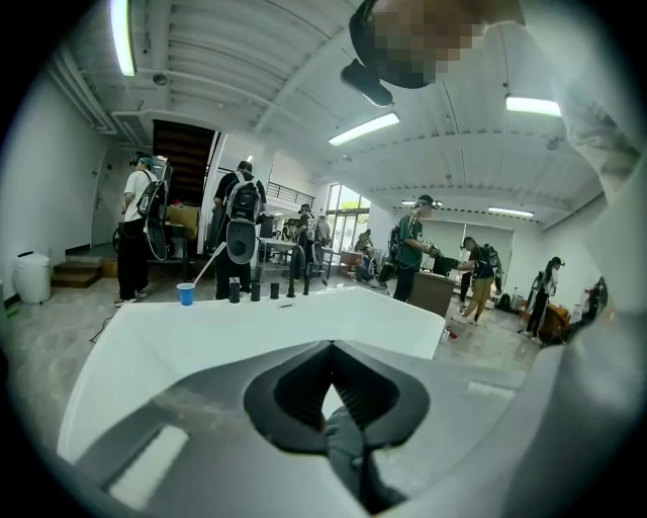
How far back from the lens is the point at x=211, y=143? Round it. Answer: About 212 cm.
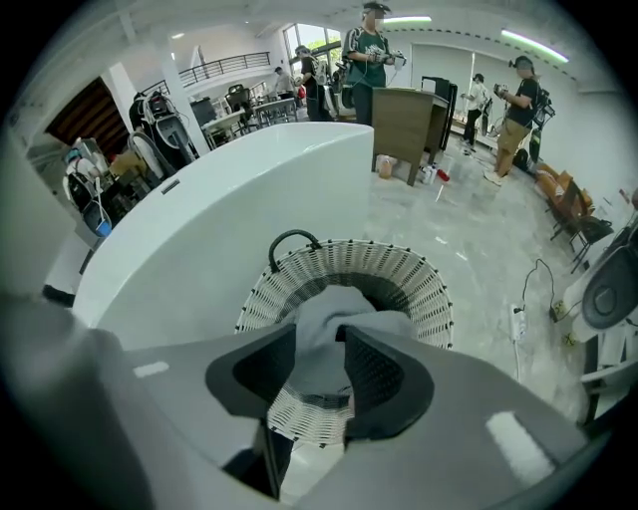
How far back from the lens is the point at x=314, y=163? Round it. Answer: About 34 cm.
